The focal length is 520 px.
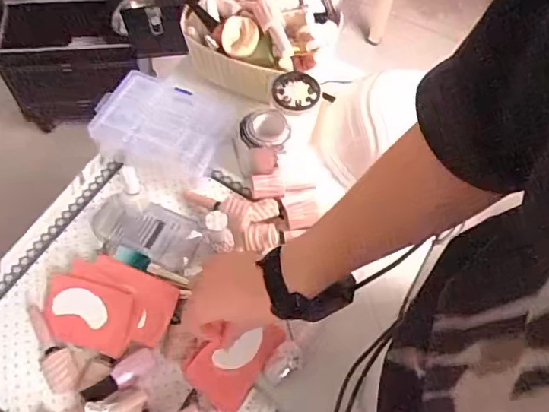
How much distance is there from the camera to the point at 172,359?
0.572 m

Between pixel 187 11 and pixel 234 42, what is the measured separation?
81 millimetres

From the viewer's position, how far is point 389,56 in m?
1.868

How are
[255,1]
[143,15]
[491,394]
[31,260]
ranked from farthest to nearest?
[143,15] > [255,1] > [31,260] > [491,394]

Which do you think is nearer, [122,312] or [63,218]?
[122,312]

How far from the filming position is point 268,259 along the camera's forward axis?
494 millimetres

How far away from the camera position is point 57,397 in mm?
555

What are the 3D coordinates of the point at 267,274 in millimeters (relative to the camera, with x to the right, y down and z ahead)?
(-7, 64, 491)

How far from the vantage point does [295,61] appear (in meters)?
0.665

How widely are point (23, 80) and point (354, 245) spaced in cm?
121.1

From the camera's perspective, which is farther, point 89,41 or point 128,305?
point 89,41

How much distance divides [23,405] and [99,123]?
1.092 ft

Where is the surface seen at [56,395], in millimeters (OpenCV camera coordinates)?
(-231, 202, 555)

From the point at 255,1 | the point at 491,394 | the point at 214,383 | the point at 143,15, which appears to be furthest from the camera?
the point at 143,15

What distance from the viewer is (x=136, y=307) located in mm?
573

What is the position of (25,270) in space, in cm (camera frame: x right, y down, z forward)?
(-29.7, 7.7, 62.2)

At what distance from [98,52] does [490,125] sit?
1168 mm

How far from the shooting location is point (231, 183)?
0.688m

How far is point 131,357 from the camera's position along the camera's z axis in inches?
21.89

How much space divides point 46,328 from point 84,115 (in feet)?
3.514

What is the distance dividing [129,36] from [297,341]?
38.05 inches

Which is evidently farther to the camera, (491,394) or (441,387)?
(441,387)

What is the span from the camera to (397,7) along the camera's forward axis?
183.9 cm
